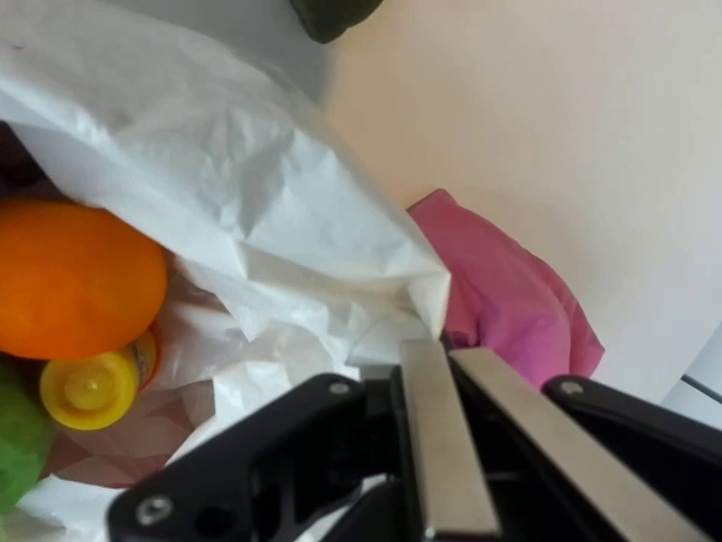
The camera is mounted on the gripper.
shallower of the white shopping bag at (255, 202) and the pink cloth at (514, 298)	the white shopping bag
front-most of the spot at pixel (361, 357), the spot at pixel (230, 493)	the spot at pixel (230, 493)
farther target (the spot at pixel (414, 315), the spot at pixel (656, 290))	the spot at pixel (656, 290)
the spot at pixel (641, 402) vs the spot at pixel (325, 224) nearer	the spot at pixel (641, 402)
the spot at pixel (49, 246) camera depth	16.5cm
